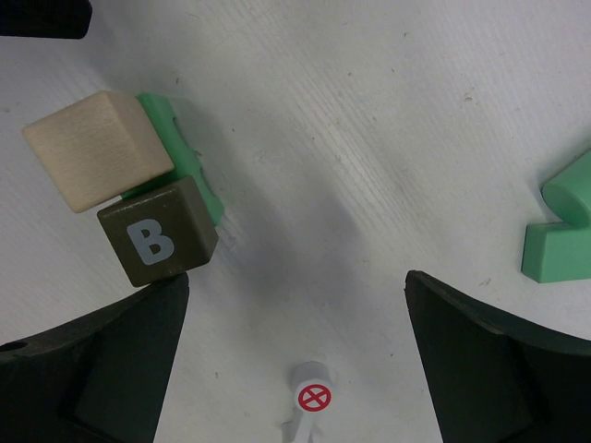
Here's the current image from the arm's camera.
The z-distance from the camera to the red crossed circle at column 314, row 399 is 0.196 meters.
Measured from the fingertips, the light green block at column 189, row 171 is 0.061 meters away.
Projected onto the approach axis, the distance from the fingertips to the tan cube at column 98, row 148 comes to 0.009 meters.
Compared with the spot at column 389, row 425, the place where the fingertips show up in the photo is higher.
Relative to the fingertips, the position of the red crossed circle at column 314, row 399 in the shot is lower.
